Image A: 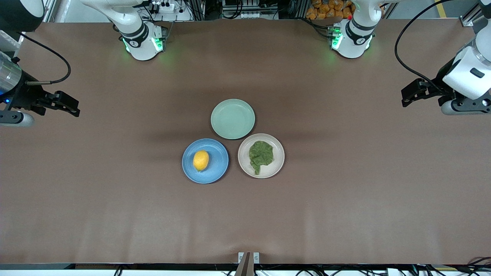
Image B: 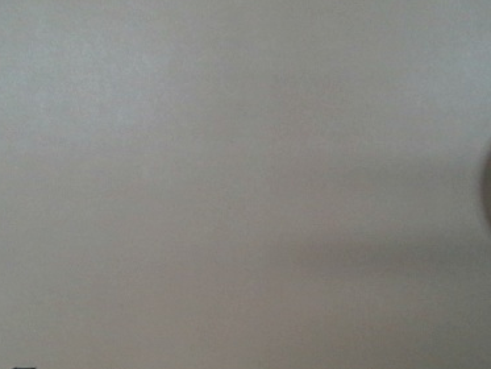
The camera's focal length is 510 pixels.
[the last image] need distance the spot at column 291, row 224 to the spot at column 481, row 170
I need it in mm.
I'd say 227 mm.

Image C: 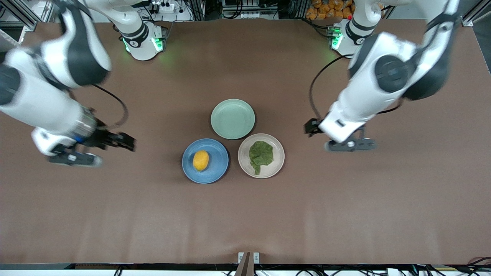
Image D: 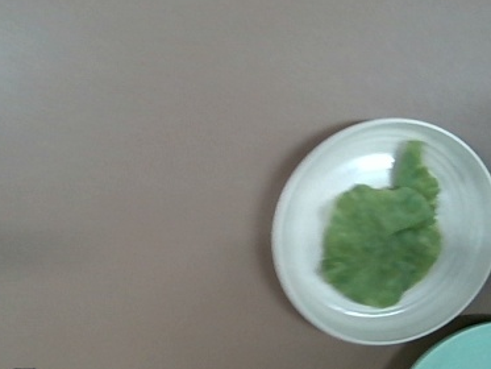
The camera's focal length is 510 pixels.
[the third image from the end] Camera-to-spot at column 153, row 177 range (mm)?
602 mm, roughly.

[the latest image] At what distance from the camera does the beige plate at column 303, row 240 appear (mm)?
435 mm or so.

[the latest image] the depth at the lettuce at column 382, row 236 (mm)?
439 mm, roughly.

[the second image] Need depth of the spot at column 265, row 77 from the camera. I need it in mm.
Its depth is about 588 mm.

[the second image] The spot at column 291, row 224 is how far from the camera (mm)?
The spot at column 291, row 224 sits about 610 mm away.

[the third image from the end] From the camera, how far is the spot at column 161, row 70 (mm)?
587 mm or so.

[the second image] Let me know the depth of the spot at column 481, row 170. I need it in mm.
The depth is 603 mm.

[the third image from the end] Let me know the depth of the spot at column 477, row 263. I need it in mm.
I'd say 617 mm.

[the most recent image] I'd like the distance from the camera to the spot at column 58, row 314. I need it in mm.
It's roughly 438 mm from the lens.

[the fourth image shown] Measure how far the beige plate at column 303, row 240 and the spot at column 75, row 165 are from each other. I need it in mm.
The distance is about 202 mm.

